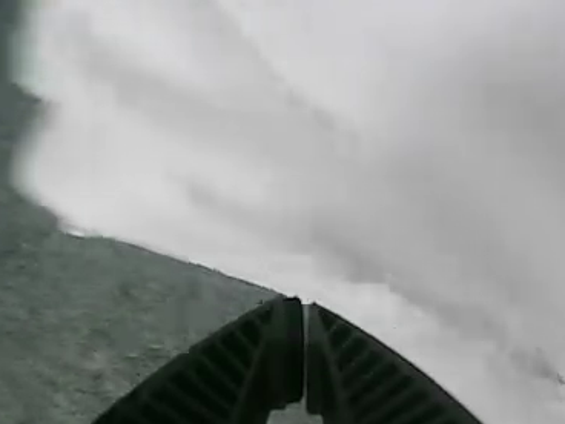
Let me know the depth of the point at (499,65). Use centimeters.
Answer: 13.4 centimeters.
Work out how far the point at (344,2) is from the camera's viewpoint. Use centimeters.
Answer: 13.2 centimeters.
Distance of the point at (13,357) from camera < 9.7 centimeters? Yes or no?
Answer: No.
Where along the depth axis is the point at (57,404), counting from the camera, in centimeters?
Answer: 22.0 centimeters.
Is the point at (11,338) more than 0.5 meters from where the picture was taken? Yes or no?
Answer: No.
